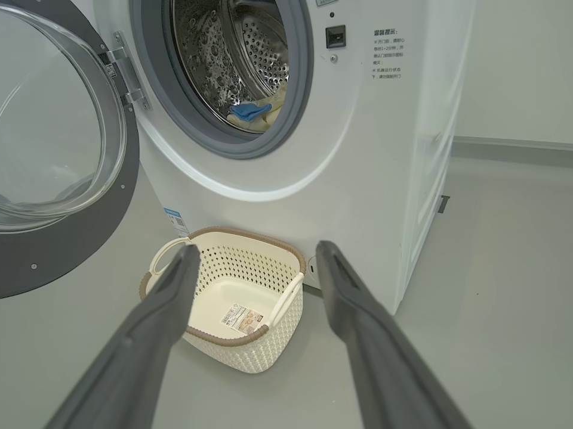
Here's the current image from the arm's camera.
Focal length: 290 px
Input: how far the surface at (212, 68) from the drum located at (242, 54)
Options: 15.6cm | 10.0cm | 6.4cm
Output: 10.0cm
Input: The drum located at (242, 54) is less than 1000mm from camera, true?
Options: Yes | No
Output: Yes
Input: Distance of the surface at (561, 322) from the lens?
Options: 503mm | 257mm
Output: 503mm
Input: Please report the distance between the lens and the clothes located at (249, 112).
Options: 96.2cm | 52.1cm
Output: 52.1cm
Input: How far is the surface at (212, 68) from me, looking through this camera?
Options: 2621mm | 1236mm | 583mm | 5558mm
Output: 583mm
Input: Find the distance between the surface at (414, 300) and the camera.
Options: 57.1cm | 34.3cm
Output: 57.1cm
